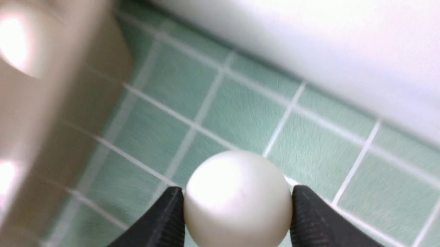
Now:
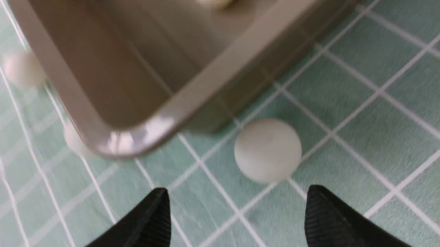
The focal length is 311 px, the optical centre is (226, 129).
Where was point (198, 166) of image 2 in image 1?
out of view
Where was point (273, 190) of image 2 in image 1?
out of view
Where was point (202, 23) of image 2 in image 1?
out of view
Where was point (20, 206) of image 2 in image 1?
out of view
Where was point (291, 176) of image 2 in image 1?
out of view
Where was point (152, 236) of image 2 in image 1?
on the gripper
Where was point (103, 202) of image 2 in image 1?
out of view
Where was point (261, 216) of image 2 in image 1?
out of view
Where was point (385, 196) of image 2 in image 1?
out of view
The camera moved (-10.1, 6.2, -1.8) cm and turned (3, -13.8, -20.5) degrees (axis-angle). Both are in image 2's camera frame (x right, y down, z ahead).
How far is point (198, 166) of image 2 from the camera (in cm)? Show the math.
Match in image 1: out of view, so can't triangulate
Depth ≈ 20.5 cm
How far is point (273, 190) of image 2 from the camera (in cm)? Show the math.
Match in image 1: out of view, so can't triangulate
Depth ≈ 18.7 cm
